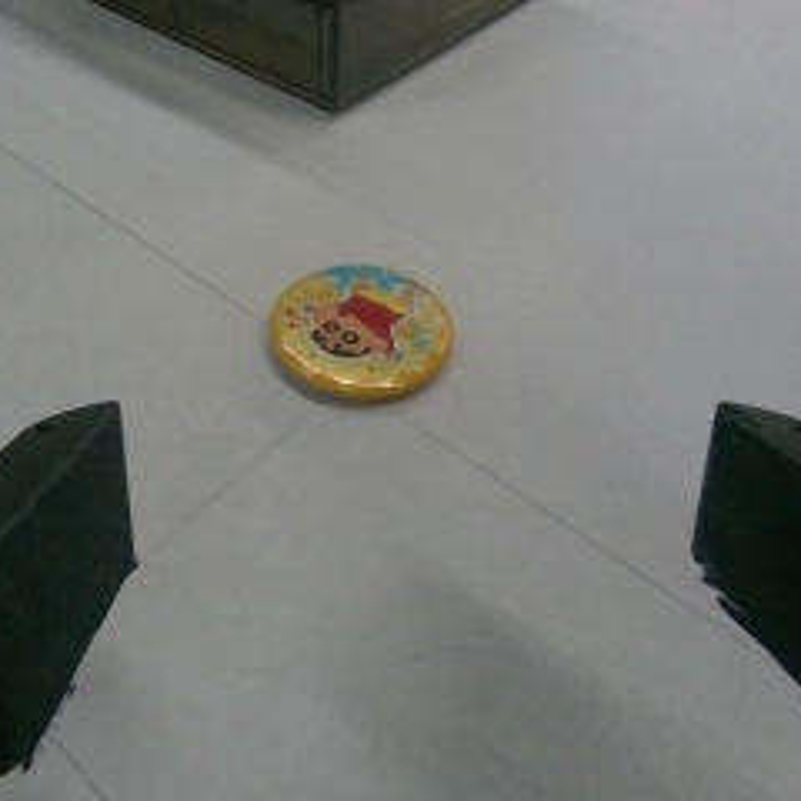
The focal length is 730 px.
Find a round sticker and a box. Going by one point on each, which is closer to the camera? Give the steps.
Round sticker: pixel (358, 325), depth ≈ 17.1 cm
Box: pixel (328, 48), depth ≈ 22.2 cm
Depths: 17.1 < 22.2
Closer: round sticker
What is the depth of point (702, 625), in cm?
13.5
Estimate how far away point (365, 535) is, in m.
0.145
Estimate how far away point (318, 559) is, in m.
0.142
